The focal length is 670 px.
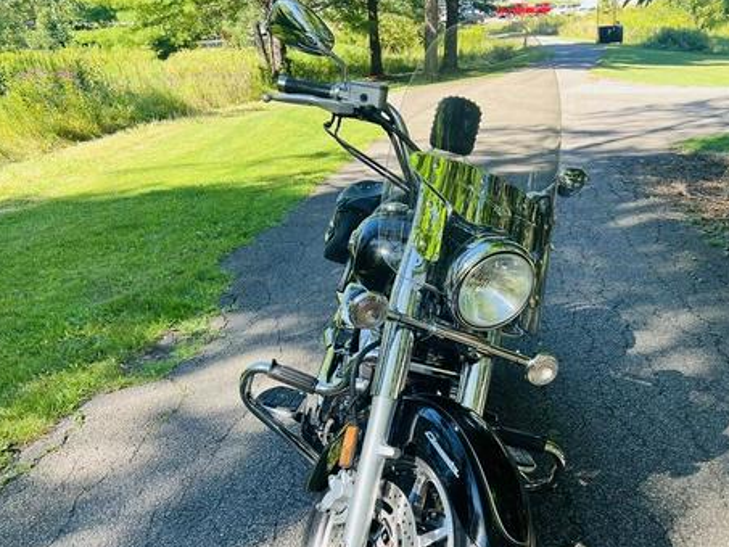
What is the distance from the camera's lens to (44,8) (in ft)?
173

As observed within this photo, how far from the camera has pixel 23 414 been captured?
347 centimetres

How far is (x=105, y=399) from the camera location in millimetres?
3609

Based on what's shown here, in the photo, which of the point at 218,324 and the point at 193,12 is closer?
the point at 218,324

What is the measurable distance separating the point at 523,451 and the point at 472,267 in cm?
98

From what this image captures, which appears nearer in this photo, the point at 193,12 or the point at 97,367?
the point at 97,367

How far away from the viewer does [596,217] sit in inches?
243

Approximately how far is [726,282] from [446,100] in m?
3.24

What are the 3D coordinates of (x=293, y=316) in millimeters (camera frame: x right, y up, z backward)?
(-464, -283, -4434)

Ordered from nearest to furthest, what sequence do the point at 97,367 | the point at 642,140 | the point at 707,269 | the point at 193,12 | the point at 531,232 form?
the point at 531,232 < the point at 97,367 < the point at 707,269 < the point at 642,140 < the point at 193,12

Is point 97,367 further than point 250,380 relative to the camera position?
Yes

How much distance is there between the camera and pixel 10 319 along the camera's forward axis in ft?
15.6

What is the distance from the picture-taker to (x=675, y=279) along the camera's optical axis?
456cm

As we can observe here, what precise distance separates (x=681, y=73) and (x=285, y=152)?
564 inches

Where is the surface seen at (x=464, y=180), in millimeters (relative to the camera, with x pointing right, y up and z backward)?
(279, 257, -1841)

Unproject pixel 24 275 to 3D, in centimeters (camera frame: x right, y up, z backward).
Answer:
(-279, -2, -567)

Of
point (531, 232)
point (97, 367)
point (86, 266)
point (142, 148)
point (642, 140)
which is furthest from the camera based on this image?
point (142, 148)

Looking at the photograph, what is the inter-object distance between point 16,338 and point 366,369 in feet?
10.5

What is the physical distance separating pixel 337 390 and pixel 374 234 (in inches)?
21.5

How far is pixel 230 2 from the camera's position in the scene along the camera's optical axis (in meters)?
20.5

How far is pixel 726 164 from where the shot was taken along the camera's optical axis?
7538 mm

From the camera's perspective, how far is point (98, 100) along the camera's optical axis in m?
13.6

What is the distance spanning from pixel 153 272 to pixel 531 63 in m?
3.79
